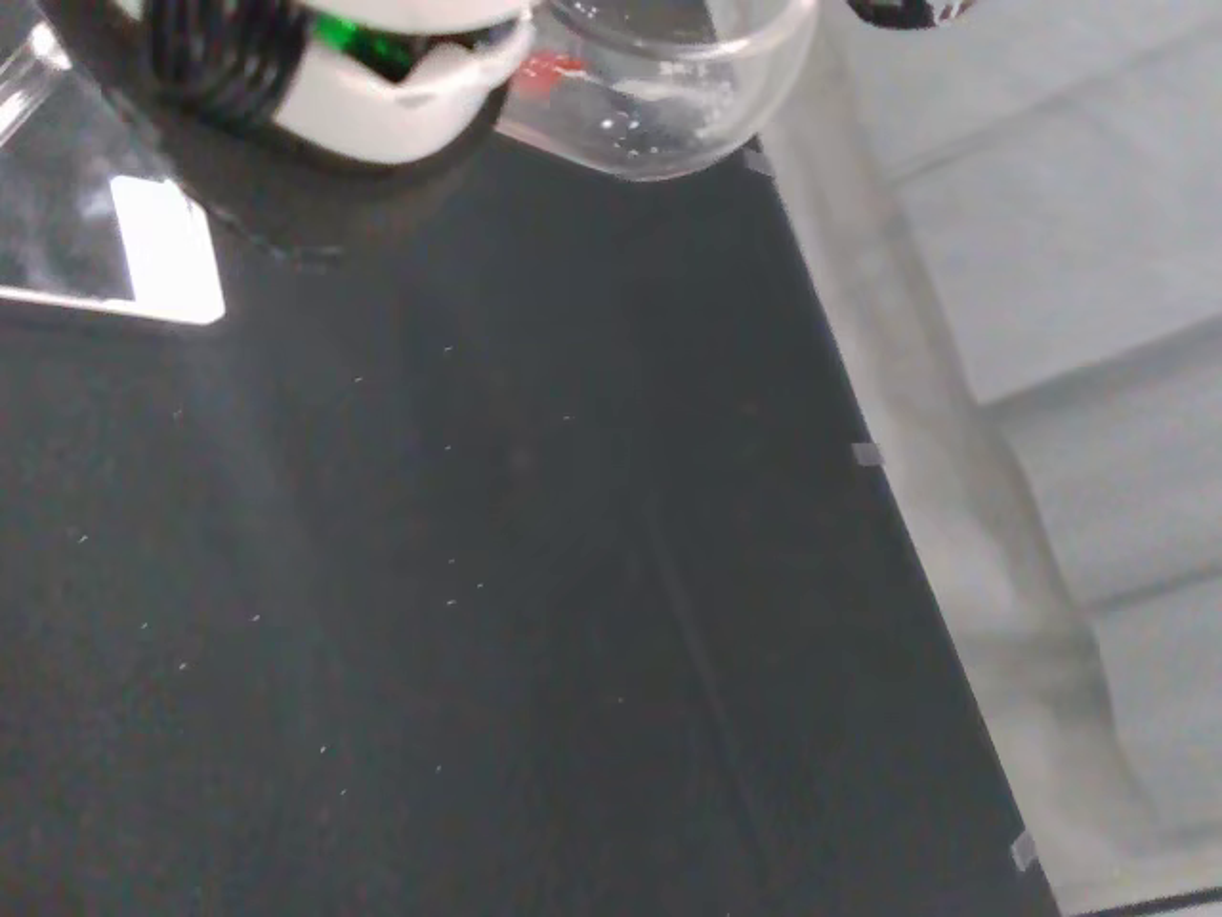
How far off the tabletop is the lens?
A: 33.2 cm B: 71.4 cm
A
